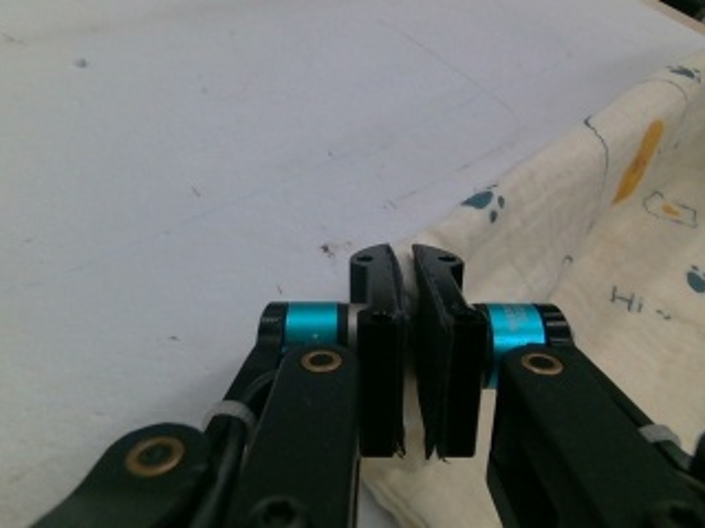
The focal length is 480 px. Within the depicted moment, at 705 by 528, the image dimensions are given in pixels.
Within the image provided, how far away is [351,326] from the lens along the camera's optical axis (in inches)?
3.36

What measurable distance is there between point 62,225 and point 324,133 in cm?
12.2

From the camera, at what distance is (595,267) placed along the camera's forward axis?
208 mm

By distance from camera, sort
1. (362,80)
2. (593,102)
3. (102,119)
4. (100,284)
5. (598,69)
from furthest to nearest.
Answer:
(598,69)
(593,102)
(362,80)
(102,119)
(100,284)

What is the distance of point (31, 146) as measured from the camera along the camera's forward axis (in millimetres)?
190

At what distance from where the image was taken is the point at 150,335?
15.1 cm

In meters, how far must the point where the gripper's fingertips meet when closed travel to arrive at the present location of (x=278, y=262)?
0.076

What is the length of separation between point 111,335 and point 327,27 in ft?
0.788

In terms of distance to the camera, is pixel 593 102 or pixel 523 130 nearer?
pixel 523 130

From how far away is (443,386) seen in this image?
3.22 inches

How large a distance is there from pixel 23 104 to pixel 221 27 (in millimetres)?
120

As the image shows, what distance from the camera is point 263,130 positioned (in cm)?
22.6

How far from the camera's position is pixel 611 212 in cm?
22.3

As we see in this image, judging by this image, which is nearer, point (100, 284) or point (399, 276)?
point (399, 276)

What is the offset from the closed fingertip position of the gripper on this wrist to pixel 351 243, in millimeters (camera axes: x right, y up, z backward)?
(-11, 16, -80)

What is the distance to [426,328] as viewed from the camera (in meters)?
0.092

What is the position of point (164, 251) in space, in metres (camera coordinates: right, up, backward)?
(-0.068, 0.004, -0.172)

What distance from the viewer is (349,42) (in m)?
0.298

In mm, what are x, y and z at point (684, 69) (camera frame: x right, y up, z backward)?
(158, 93, -225)

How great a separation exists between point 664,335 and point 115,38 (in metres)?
0.296

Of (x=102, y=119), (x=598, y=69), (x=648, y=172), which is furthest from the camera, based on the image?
(x=598, y=69)

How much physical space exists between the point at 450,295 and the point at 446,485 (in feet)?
0.194

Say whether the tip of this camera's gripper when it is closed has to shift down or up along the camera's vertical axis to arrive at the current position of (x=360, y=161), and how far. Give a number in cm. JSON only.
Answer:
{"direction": "up", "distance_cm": 5.6}

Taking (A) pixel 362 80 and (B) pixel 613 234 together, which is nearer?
(B) pixel 613 234

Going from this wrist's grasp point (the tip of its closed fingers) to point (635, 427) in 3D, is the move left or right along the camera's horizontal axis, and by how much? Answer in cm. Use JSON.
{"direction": "right", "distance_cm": 2.4}

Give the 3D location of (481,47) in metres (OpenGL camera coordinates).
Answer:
(0.091, 0.153, -0.334)

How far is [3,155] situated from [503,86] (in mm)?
270
